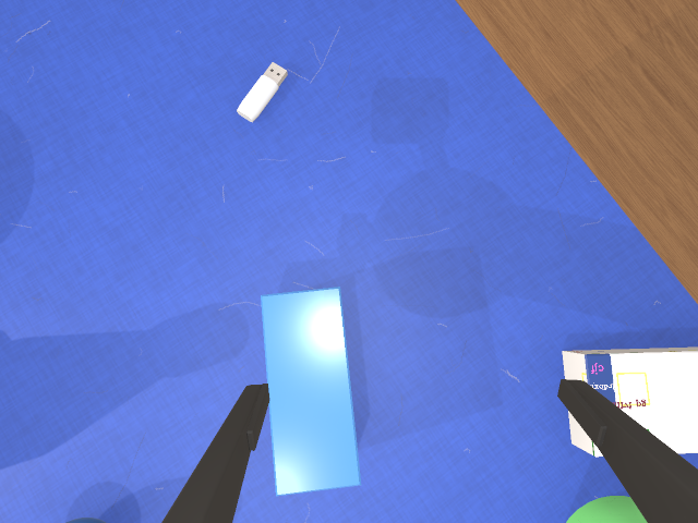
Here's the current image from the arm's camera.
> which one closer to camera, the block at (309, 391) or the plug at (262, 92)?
That would be the block.
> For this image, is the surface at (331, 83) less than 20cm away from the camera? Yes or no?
No
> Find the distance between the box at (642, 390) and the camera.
It's roughly 21.4cm from the lens.
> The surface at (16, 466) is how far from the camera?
The surface at (16, 466) sits about 22.1cm away.
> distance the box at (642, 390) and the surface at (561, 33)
My estimate is 135.8cm.
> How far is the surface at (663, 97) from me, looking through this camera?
Close to 116.5cm.
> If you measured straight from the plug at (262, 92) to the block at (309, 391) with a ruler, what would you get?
Somewhere around 19.4cm.
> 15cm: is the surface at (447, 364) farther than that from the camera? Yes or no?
Yes
